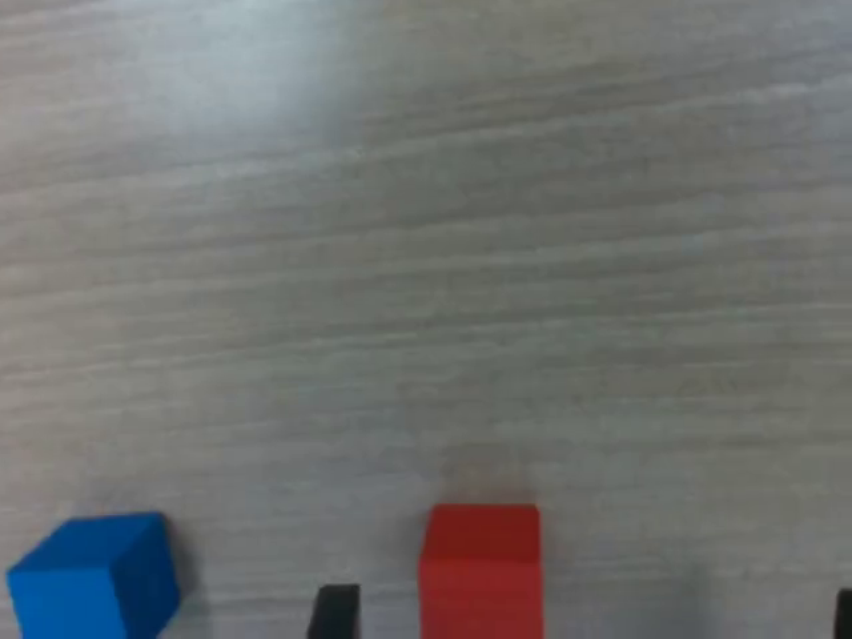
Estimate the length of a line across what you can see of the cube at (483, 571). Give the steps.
True size ≈ 2.4 cm
Edges: (420, 571), (541, 571)
Size in the image = 541 - 420 = 121 px
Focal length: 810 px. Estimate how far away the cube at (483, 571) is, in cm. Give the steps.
Depth = focal length · true size / size in the image = 810 · 2.4 / 121 = 16.1 cm
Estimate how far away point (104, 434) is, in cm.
19.7
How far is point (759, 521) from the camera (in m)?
0.182
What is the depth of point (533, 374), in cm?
18.0
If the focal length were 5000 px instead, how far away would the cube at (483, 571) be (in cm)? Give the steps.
Depth = focal length · true size / size in the image = 5000 · 2.4 / 121 = 99.2 cm
